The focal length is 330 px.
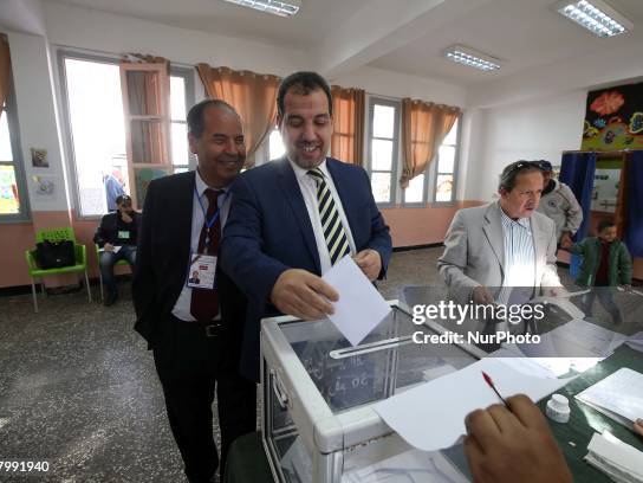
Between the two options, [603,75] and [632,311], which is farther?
[603,75]

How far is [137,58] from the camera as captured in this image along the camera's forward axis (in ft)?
13.2

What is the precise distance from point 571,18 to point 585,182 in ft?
7.66

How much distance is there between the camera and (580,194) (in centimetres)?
479

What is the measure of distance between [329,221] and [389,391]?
1.54ft

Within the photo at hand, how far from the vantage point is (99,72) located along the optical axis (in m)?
4.08

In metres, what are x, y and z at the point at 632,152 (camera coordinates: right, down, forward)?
(4.23, -1.21, 4.29)

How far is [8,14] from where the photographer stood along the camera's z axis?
317 cm

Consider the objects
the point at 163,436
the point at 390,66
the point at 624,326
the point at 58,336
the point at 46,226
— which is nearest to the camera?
the point at 624,326

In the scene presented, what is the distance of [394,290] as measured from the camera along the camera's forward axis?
13.4 ft

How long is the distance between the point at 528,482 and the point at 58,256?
4.55m

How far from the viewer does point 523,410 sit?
0.40 meters

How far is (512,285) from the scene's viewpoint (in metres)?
1.60

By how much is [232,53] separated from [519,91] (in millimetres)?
4738

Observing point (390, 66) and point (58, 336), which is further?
point (390, 66)

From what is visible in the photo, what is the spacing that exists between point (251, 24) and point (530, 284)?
421 cm

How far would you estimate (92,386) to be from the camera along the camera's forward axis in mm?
2250

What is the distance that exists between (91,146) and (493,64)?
229 inches

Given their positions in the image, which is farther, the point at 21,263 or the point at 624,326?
the point at 21,263

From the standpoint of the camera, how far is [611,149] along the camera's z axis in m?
4.70

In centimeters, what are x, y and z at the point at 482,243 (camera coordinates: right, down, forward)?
(82, 1, 162)

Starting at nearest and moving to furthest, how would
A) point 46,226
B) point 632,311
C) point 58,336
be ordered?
point 632,311, point 58,336, point 46,226

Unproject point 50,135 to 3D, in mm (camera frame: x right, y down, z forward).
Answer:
(-3044, -1190, 3805)
